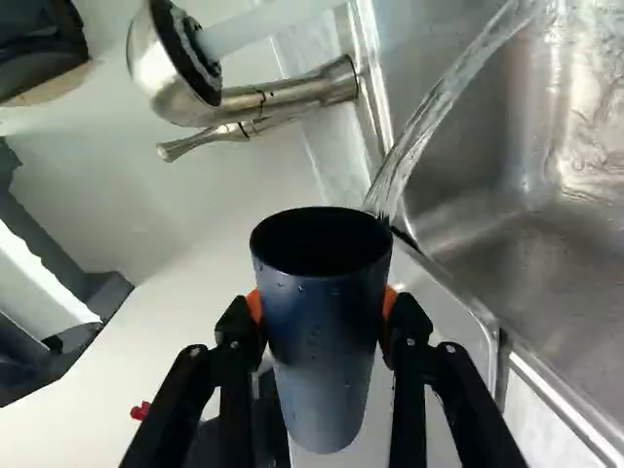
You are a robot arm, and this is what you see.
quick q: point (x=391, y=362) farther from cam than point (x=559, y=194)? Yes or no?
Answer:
no
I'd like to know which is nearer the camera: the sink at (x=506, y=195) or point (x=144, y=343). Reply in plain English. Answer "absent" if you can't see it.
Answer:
The sink at (x=506, y=195) is closest.
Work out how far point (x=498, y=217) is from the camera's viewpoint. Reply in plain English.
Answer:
Point (x=498, y=217) sits about 13.2 in away.
